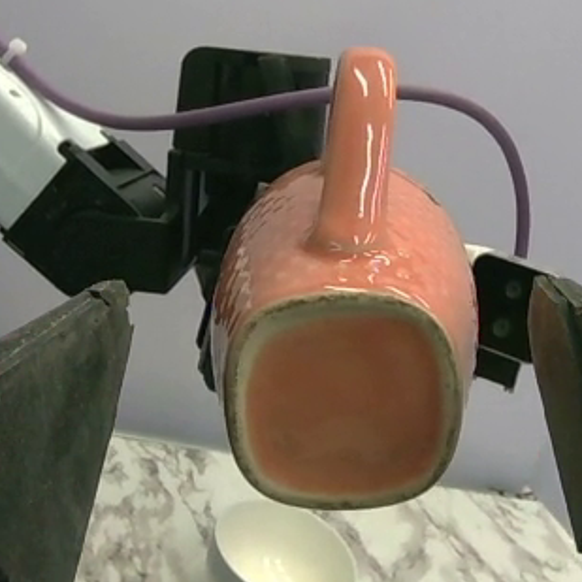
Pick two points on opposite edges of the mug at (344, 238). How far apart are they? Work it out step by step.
Actual size ≈ 9.5 cm
Opposite edges: (344, 51), (344, 507)
Apparent size = 507 − 51 = 456 px
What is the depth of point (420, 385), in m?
0.132
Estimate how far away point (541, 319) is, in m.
0.146
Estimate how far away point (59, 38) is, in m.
0.647
